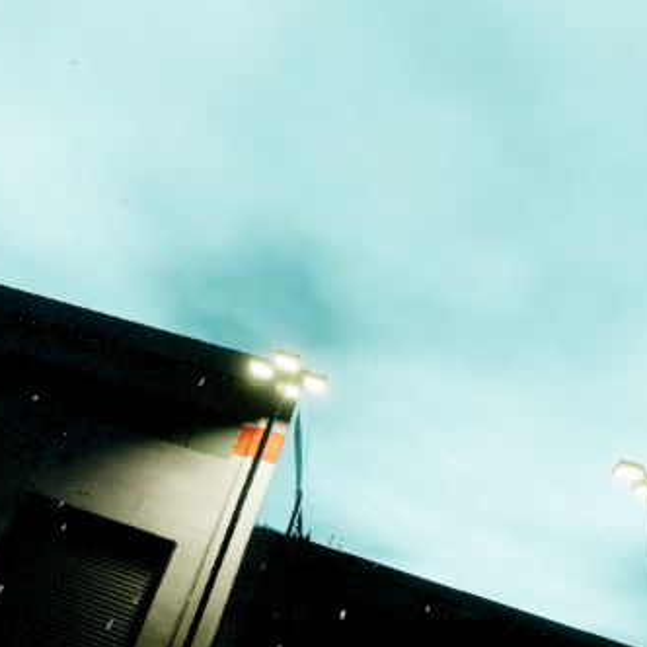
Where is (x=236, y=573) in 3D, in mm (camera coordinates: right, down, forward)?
(-2518, 7162, 18409)

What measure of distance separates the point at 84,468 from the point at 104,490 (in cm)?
100

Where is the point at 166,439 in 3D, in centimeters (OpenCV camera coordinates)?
(-518, 380, 2071)

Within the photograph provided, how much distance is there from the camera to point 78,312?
22.8m

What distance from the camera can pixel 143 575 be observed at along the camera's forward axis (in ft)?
61.2

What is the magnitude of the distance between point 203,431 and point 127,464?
2.55 metres

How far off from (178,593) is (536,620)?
27826 mm

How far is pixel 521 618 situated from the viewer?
38.2 m

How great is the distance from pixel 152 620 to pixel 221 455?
4.96 m

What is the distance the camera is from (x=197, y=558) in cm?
1865

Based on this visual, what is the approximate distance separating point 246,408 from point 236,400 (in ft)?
1.46

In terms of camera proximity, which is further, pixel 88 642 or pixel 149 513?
pixel 149 513

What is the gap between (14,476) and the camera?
19791mm

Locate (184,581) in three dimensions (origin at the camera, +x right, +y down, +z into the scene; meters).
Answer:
(-4.00, 7.35, 18.31)

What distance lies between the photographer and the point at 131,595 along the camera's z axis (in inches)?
723

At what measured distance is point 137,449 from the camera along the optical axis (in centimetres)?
2037

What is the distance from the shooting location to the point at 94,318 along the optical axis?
2272cm

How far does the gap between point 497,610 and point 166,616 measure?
26787 millimetres

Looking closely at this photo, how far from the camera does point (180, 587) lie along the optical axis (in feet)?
59.8
